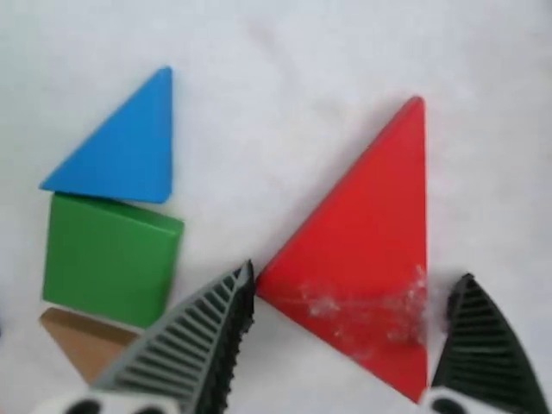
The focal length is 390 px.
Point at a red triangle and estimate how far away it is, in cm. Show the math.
Position in the image: (366, 260)
Opposite edges: (281, 250), (425, 249)
Size in pixels = √((425 - 281)² + (250 - 249)²) = 144 px
Actual size ≈ 4.0 cm
Distance = focal length × actual size / size in pixels = 390 × 4.0 / 144 = 10.8 cm
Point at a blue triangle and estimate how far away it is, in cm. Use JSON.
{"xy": [121, 147], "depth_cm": 9.7}
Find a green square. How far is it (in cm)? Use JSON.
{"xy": [108, 260], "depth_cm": 10.8}
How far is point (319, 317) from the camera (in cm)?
11.7
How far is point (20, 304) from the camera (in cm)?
12.9
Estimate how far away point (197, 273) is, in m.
0.122
